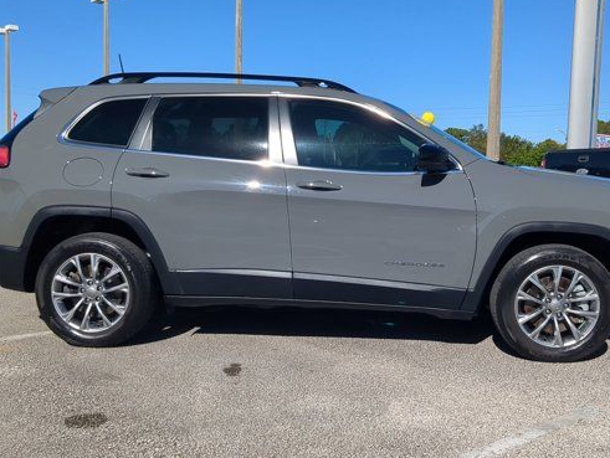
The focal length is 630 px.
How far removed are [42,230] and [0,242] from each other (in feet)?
1.05

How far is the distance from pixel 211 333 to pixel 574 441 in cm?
278

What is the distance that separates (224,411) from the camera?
3391 millimetres

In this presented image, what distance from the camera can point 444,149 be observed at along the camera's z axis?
13.5 ft

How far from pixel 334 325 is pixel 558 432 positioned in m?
2.23

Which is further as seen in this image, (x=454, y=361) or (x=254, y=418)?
(x=454, y=361)

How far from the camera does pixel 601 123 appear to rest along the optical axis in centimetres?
6975

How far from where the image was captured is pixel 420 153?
3978 millimetres

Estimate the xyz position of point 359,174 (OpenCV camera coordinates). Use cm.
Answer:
(36, -36, 413)

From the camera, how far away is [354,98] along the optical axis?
4327 mm

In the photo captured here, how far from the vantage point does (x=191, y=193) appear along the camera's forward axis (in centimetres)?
424

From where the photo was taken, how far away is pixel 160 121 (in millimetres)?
4436

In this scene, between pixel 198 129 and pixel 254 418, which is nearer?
pixel 254 418

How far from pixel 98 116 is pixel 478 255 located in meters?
2.79

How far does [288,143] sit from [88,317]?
6.06 ft

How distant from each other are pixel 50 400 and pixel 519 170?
321 centimetres

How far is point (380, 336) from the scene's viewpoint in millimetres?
4715

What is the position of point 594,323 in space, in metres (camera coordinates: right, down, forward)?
(1.89, 0.62, 4.02)

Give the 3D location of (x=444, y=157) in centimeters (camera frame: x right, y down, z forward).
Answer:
(90, -47, 404)

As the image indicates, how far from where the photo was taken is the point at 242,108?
14.3 ft

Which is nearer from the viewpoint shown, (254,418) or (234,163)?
(254,418)
